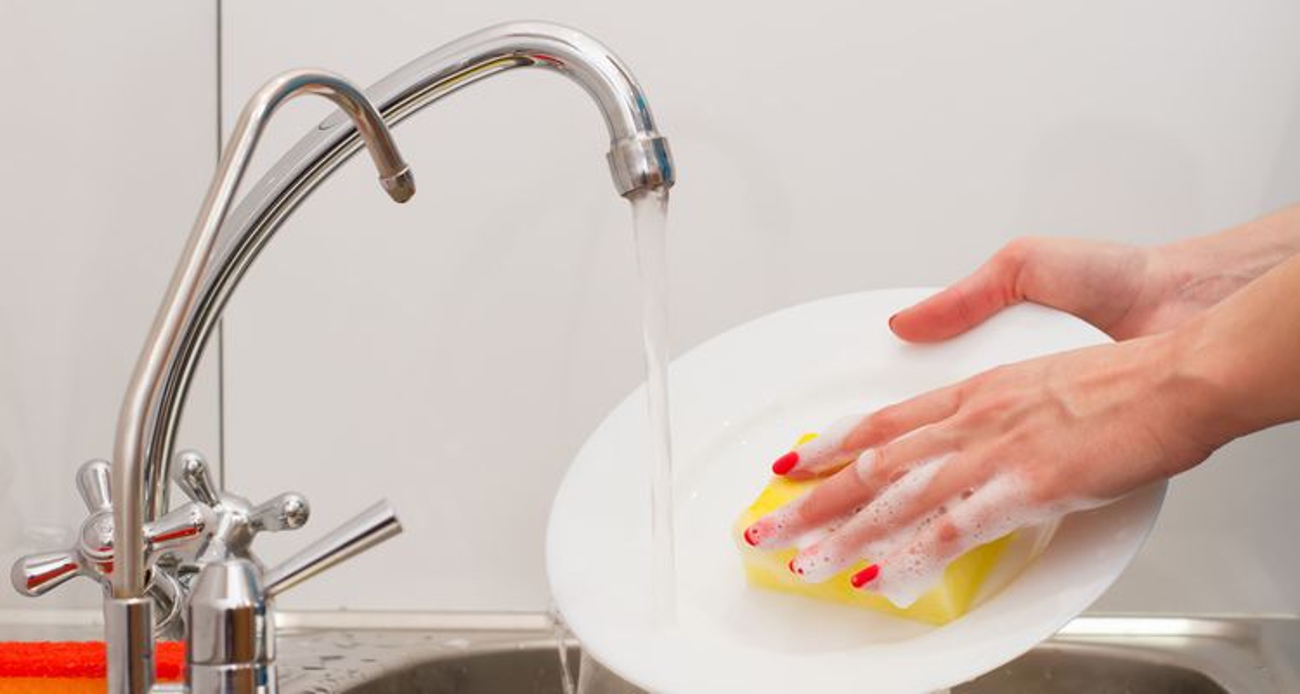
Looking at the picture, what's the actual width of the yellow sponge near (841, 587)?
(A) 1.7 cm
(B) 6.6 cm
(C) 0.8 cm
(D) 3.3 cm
(B) 6.6 cm
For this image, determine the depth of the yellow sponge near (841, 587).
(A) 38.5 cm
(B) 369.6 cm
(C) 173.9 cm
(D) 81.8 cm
(D) 81.8 cm
